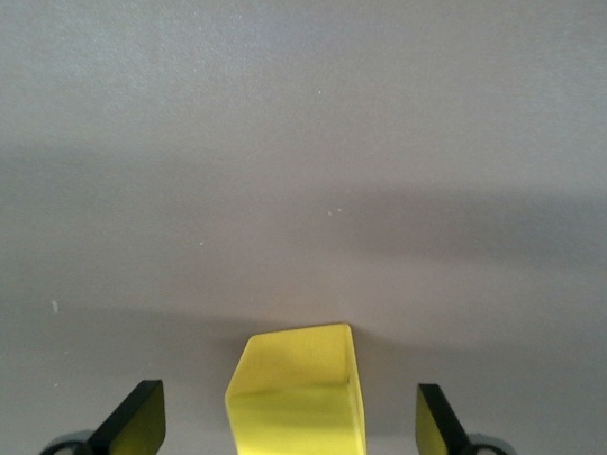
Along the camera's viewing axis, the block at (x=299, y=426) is 16.6 cm out.
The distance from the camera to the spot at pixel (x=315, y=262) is 20.0 cm.
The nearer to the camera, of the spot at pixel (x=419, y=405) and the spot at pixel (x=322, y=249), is the spot at pixel (x=419, y=405).
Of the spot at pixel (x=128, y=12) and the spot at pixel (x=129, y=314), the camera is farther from the spot at pixel (x=129, y=314).
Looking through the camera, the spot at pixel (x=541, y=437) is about 21.1 cm away.
